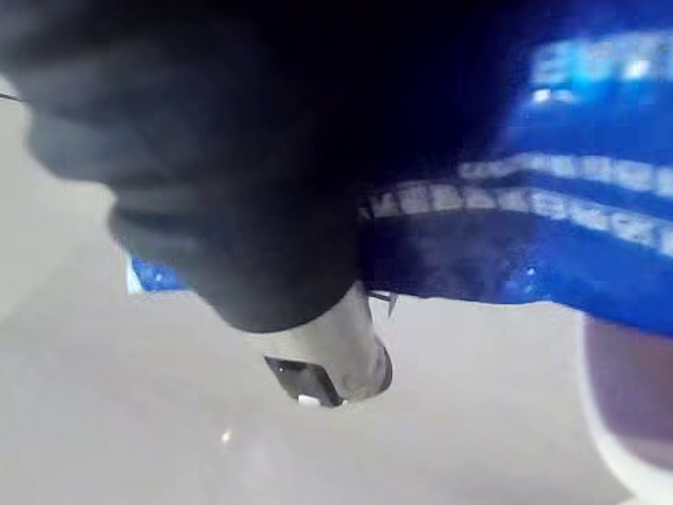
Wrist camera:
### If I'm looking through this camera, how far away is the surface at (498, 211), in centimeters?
Around 7.1 cm.

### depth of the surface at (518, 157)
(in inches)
That's 2.5 in.

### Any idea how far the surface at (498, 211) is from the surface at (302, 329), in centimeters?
About 4.3 cm.

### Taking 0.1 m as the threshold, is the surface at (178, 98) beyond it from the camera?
No

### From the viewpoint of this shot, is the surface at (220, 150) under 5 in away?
Yes

